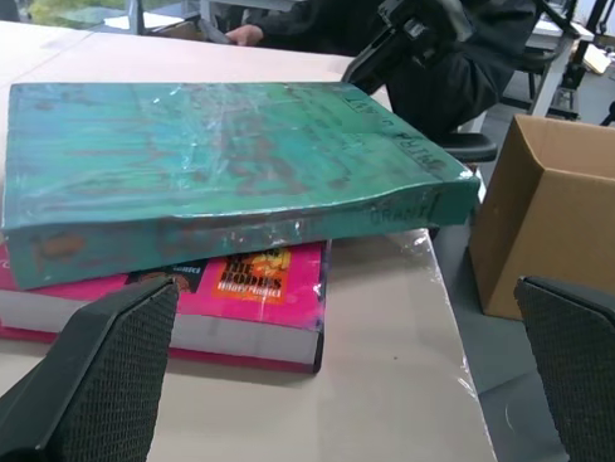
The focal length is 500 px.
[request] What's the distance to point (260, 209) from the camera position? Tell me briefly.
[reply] Depth: 243 millimeters.
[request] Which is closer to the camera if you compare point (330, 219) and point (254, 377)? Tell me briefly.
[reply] Point (254, 377) is closer to the camera.
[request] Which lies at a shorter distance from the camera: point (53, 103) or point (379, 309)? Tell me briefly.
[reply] Point (379, 309) sits closer.
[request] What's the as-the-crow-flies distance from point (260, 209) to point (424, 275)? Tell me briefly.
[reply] Estimated: 113 millimeters.
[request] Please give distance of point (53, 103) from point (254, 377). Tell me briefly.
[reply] Looks like 234 millimeters.
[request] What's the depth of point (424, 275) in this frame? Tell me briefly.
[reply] Around 296 millimeters.
